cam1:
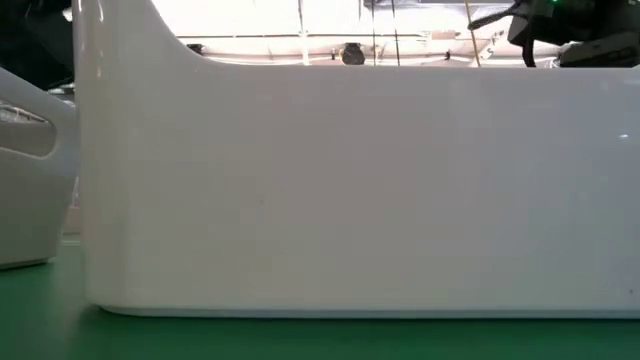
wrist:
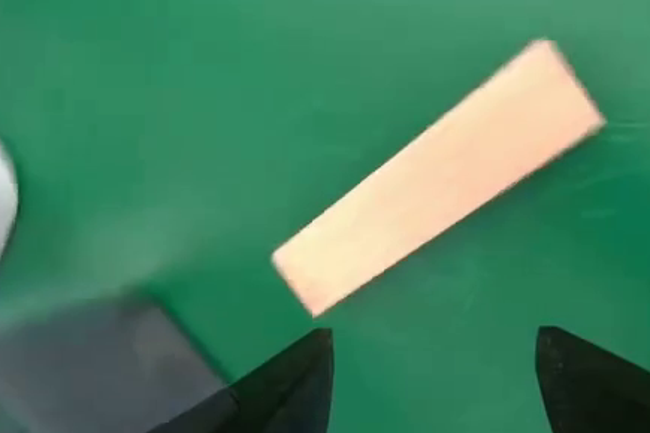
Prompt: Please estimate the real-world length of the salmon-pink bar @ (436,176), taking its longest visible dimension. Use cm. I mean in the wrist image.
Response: About 11 centimeters.

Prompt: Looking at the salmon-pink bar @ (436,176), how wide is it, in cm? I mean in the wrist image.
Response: 3 centimeters wide.

